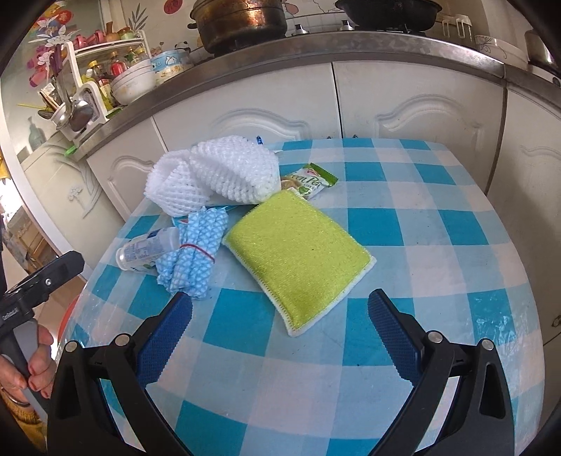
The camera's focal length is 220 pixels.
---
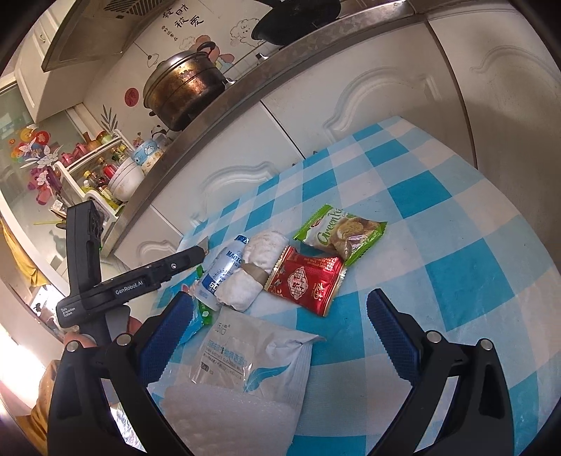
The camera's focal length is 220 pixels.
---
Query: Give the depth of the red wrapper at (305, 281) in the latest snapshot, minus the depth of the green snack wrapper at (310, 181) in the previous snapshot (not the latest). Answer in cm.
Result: -7.3cm
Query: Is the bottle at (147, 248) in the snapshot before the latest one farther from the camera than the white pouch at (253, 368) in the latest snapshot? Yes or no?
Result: yes
